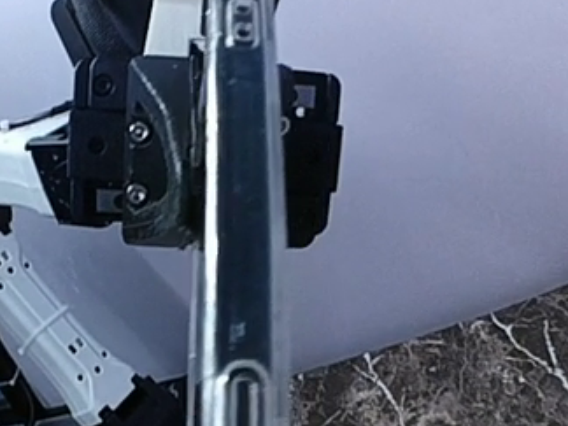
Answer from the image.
From the camera's point of view, how much farther is the spot at (72, 44) than the spot at (242, 71)?
A. 0.214 m
B. 0.102 m
A
Say how far the spot at (537, 244) is from the spot at (242, 71).
A. 0.721 m
B. 2.072 m
C. 1.457 m
D. 1.025 m
A
So how far away from us is the spot at (104, 213) in this picture?
A. 0.131 m
B. 0.229 m
C. 0.401 m
D. 0.075 m
B
Estimate the camera's range to the spot at (397, 146).
A. 1.050 m
B. 0.675 m
B
Where along the depth axis is the spot at (537, 244), counting from the camera?
A. 1.046 m
B. 0.348 m
C. 0.725 m
D. 0.502 m
C
